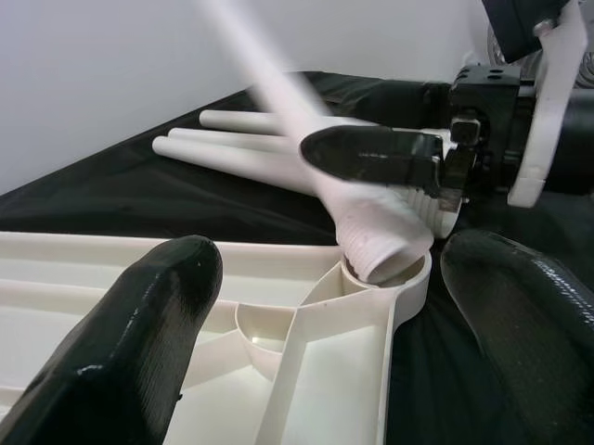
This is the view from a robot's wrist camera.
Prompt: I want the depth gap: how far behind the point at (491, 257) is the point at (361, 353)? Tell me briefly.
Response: 11.1 cm, approximately.

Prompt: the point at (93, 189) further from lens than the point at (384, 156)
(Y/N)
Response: Y.

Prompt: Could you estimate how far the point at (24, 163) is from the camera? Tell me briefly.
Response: Looks like 45.0 cm.

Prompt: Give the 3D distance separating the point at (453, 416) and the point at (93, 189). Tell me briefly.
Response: Roughly 41.7 cm in a straight line.

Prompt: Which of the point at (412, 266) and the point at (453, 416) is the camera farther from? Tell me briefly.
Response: The point at (412, 266) is further away.

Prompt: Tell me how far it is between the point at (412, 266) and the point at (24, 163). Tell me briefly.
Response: Looks like 47.4 cm.

